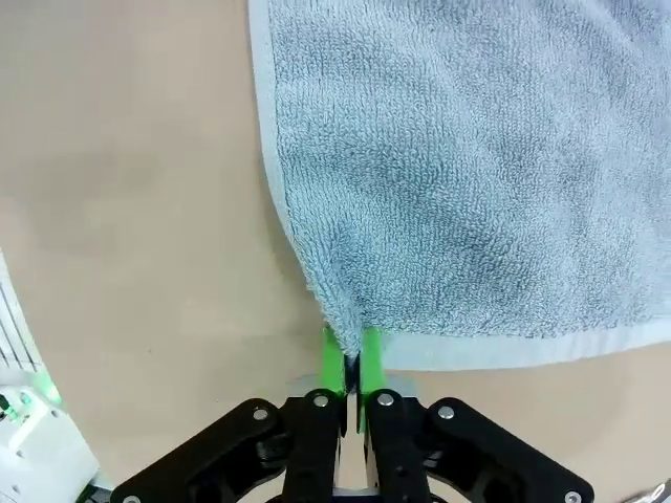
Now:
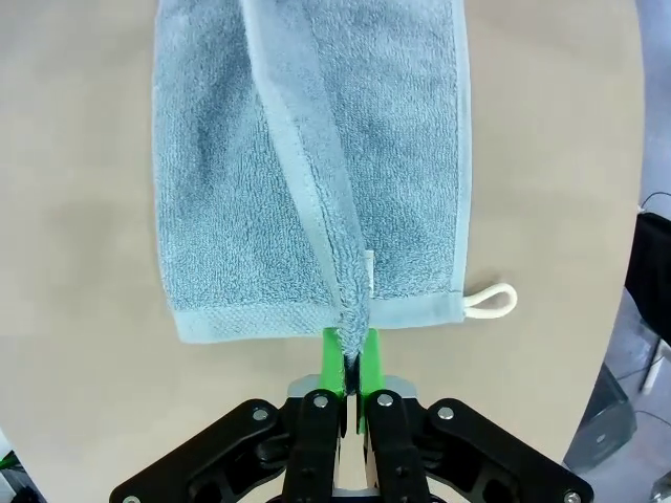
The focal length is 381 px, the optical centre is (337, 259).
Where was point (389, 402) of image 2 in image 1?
on the gripper
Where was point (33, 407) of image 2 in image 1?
hidden
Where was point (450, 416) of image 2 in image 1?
on the gripper
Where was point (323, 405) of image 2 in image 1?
on the gripper
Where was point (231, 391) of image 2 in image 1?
[584, 407]
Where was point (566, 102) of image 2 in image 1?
out of view
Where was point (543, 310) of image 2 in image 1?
out of view
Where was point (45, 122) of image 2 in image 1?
[442, 28]
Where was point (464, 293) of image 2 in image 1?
out of view
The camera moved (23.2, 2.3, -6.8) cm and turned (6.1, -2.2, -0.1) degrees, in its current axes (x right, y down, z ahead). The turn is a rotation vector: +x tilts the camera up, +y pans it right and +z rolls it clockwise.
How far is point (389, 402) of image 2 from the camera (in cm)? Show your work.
Match in image 1: it moves with the camera, so can't triangulate
Depth by eye ≈ 10.2 cm
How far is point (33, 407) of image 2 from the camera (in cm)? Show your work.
Match in image 1: hidden, so can't triangulate
Depth by eye ≈ 26.1 cm
